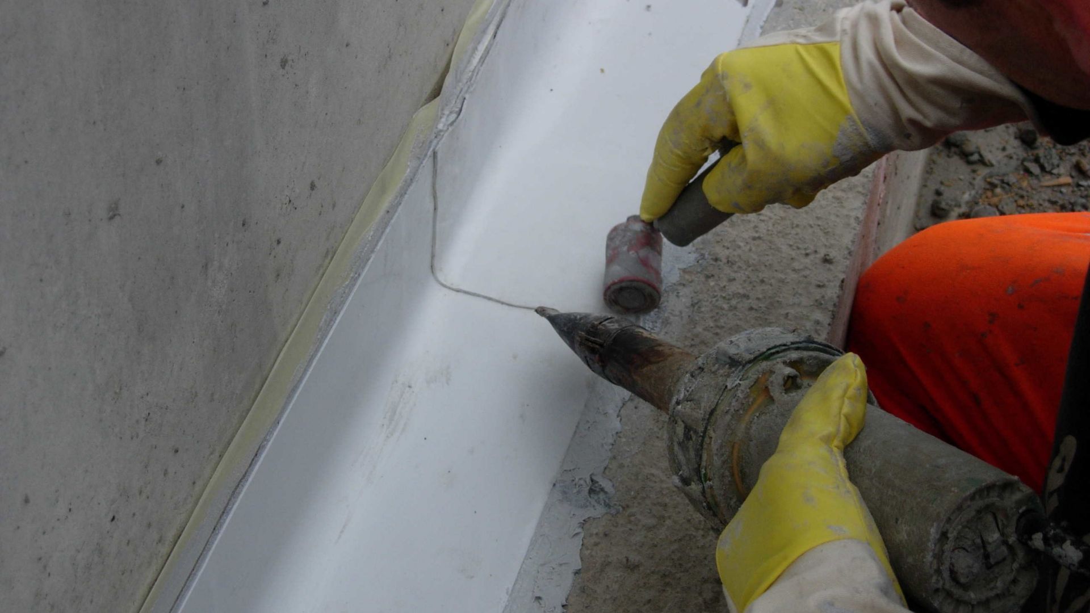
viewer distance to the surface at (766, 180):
76.4cm.
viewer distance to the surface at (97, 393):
60.5cm.
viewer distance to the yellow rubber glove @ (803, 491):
59.3cm.
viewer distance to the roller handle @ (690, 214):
85.0cm.
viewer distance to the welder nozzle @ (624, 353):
79.5cm.
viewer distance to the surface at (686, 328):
90.6cm.
